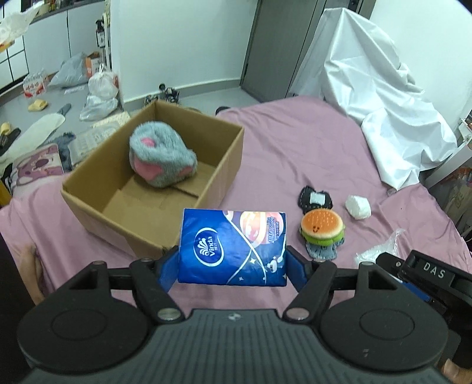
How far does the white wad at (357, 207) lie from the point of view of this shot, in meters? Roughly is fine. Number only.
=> 0.31
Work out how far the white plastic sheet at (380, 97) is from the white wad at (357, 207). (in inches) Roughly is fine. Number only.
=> 21
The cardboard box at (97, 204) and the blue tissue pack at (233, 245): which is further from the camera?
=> cardboard box
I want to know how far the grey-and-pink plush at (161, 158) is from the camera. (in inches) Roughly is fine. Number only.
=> 10
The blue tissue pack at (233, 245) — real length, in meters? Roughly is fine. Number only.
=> 0.06
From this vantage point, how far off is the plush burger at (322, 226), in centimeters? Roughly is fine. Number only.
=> 26
